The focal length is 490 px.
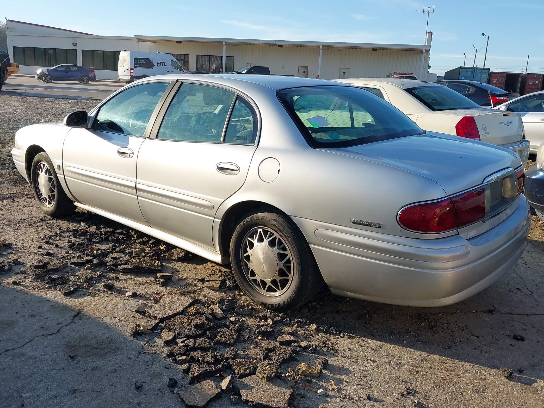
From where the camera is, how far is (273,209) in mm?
3250

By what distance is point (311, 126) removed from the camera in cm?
337

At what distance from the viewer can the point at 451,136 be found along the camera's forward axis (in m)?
3.95

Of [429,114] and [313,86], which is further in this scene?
[429,114]

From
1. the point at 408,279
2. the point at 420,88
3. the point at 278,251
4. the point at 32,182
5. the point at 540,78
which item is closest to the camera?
the point at 408,279

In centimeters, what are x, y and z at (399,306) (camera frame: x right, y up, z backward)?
(93, -76, -359)

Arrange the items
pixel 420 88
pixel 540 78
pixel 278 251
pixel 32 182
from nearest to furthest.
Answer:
pixel 278 251
pixel 32 182
pixel 420 88
pixel 540 78

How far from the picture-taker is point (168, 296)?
3.60m

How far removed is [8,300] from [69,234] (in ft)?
4.53

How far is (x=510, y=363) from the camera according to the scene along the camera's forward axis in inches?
115

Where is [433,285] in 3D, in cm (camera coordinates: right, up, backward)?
(90, -46, -273)

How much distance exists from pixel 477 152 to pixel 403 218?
3.32 feet

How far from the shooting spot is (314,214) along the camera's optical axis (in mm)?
2988

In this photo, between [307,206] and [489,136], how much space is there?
4119mm

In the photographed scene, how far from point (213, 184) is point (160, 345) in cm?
115

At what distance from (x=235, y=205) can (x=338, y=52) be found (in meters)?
36.5

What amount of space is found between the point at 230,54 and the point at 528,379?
40171mm

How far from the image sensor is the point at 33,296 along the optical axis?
3.55m

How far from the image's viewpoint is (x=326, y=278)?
3070 millimetres

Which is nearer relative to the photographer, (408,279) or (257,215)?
(408,279)

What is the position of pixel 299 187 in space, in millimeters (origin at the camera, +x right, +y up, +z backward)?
(169, 102, -3049)

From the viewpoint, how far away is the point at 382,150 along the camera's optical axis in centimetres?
317

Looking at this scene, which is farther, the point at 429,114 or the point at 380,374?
the point at 429,114
